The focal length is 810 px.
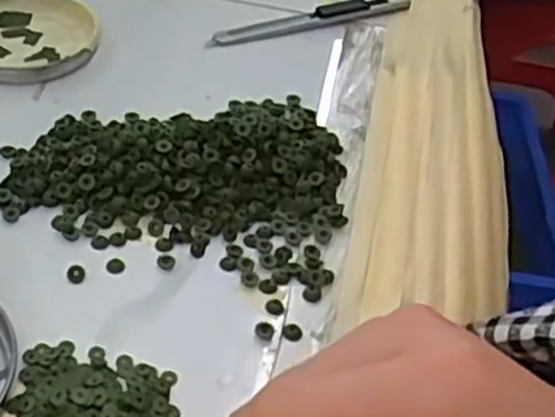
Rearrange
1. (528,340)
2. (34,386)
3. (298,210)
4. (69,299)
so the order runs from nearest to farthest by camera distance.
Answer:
(528,340) < (34,386) < (69,299) < (298,210)

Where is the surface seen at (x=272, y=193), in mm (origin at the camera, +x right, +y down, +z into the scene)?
(-2, -7, 356)

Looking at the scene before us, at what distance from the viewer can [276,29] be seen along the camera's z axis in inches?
18.35

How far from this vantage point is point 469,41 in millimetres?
477

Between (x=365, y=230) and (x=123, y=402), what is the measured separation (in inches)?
5.05

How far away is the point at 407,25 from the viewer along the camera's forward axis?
18.97 inches

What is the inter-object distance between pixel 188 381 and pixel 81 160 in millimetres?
114

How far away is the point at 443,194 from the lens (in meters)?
0.370

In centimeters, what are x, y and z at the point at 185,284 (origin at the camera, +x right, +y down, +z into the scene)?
(-3.6, 3.0, 31.9)

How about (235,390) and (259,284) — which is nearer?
(235,390)

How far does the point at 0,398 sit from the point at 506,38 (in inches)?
43.58

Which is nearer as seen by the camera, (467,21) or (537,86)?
(467,21)

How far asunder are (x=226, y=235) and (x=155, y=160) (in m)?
0.045

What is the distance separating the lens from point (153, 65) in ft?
1.619

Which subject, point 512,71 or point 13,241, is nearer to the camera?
point 13,241

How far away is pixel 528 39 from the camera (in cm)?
125.4

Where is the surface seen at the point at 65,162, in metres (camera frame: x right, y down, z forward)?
(-0.093, -0.020, 0.350)

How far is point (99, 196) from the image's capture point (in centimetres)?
33.7

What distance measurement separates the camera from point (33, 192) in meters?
0.336

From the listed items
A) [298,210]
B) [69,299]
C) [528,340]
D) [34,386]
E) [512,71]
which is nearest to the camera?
[528,340]

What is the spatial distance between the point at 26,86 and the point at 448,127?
0.211 meters

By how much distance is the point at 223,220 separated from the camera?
0.343 metres

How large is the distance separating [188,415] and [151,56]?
0.272m
